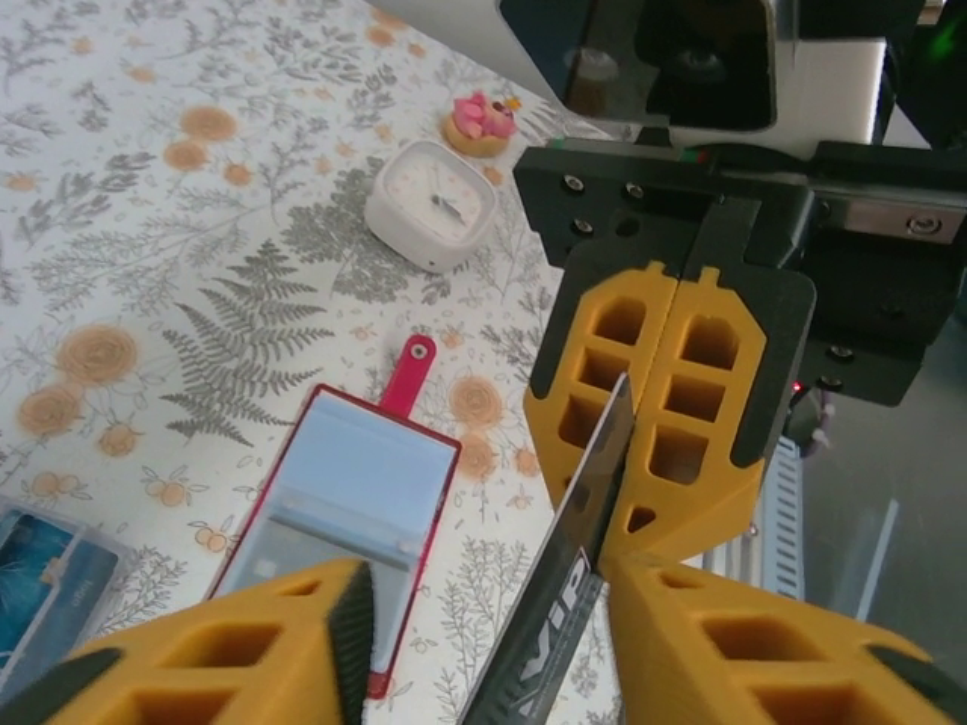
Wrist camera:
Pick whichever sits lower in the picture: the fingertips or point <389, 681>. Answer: Point <389, 681>
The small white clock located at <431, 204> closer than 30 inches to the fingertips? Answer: Yes
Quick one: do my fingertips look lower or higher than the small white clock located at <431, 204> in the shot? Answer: Lower
